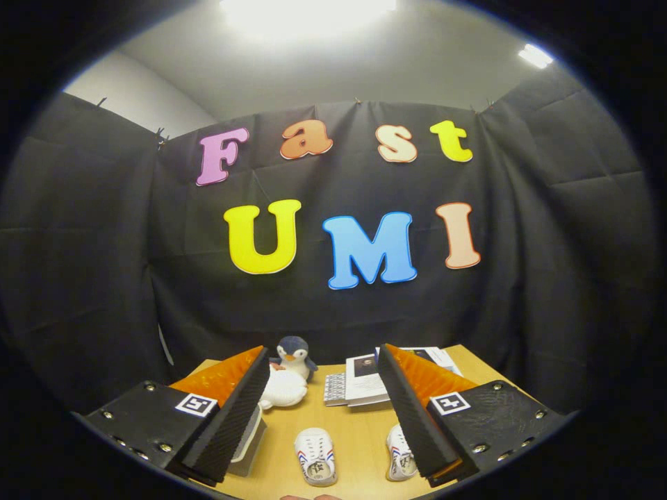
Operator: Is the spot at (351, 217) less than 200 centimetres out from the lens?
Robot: Yep.
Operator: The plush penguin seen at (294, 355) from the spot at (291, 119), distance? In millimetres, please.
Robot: 1218 millimetres
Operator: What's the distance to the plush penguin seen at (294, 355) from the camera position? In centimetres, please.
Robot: Close to 62.9 centimetres.
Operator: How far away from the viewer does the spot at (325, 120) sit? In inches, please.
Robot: It's about 38.2 inches away.
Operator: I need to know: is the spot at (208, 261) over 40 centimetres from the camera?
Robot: Yep.
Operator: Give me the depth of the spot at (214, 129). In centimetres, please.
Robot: 102.9 centimetres or so.
